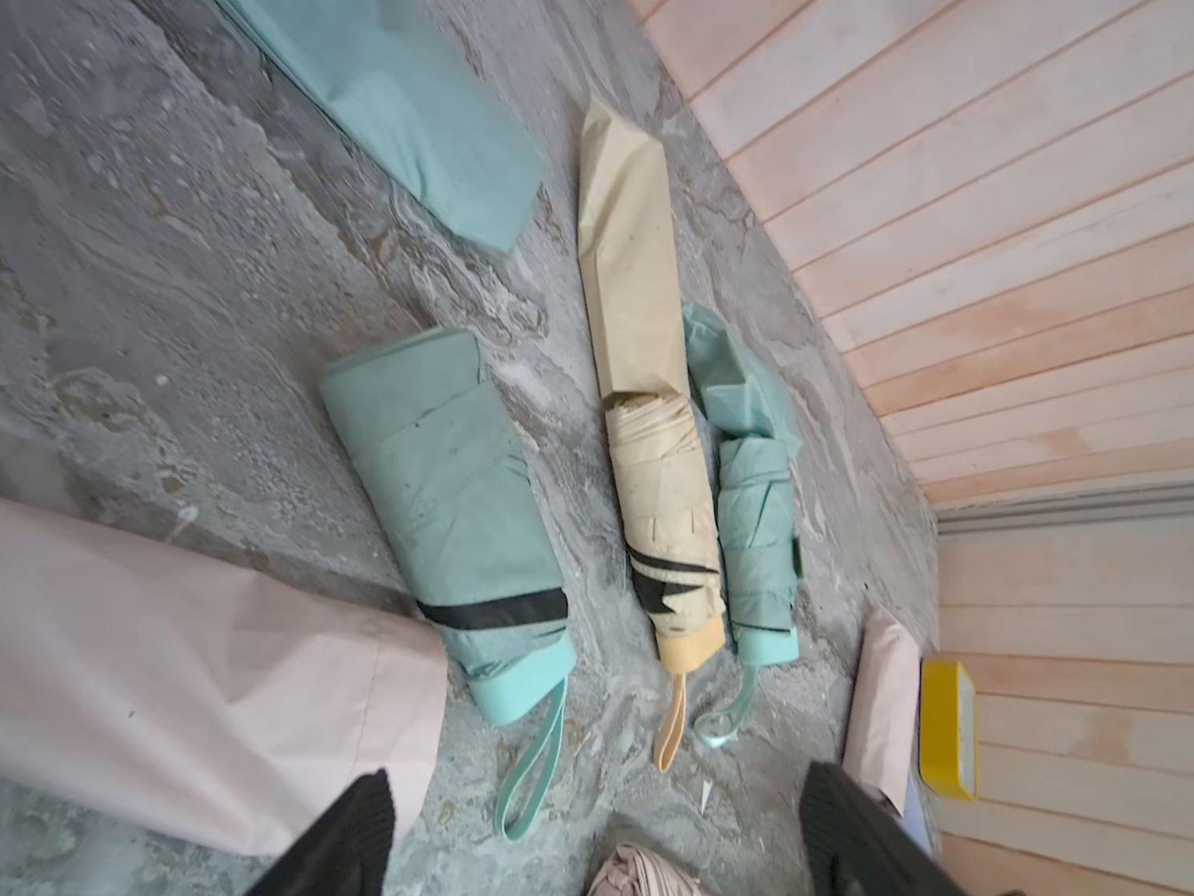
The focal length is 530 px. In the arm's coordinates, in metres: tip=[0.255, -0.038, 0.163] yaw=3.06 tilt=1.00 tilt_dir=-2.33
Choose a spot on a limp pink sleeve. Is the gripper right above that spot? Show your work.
Limp pink sleeve: at (97, 660)
Where the gripper would land: (355, 720)
Gap right in the image ~ -0.065 m
Gap up in the image ~ 0.020 m
Image right, in the arm's axes = (cos(yaw), sin(yaw)) = (cos(3.06), sin(3.06)) = (-0.997, 0.082)
Image up, in the arm's axes = (-sin(yaw), cos(yaw)) = (-0.082, -0.997)
Move = gap right * image right + gap up * image up = -0.065 * (-0.997, 0.082) + 0.020 * (-0.082, -0.997) = (0.063, -0.025) m
New position = tip + move = (0.255, -0.038) + (0.063, -0.025) = (0.318, -0.063) m
Length of the move = sqrt(0.063**2 + (-0.025)**2) = 0.068 m
Lined up (within 0.02 m)? 0.068 >= 0.02, so no
